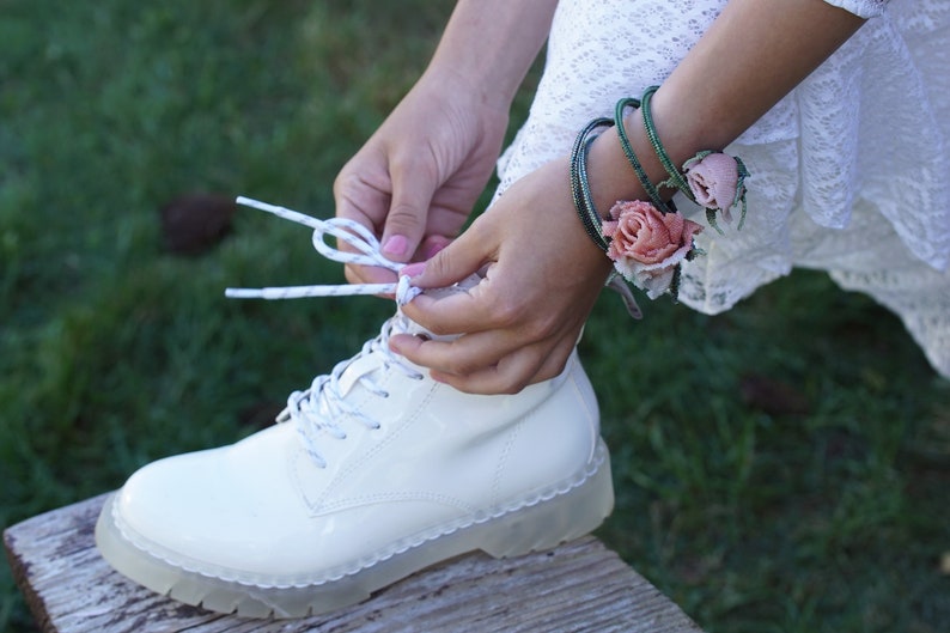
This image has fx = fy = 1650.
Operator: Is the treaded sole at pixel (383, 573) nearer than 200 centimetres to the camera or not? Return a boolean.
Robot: true
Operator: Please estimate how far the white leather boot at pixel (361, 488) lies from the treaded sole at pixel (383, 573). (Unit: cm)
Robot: I'd say 4.7 centimetres.
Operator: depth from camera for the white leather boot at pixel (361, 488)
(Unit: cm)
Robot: Estimated at 84.1 centimetres.
